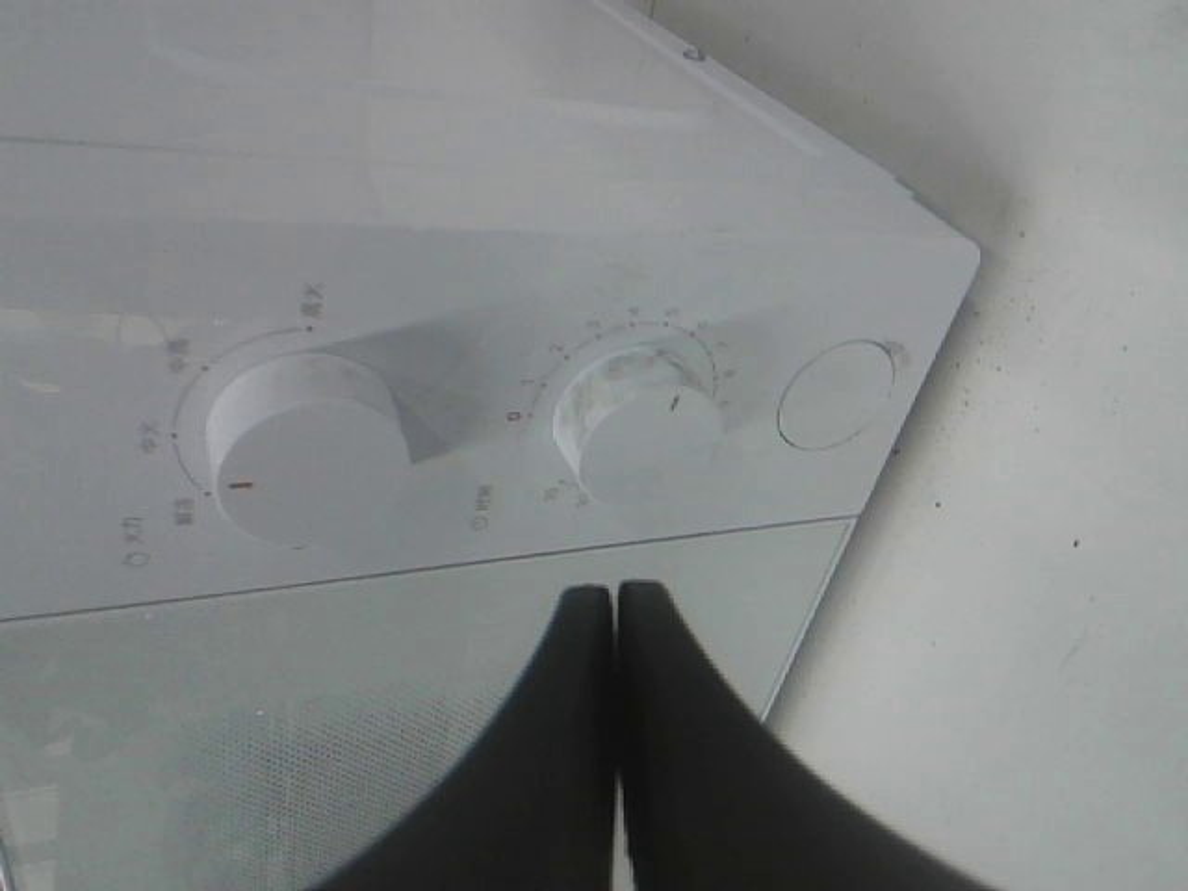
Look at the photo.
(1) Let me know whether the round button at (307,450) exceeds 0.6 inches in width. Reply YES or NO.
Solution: YES
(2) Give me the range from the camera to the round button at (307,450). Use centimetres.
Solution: Approx. 17.4 centimetres
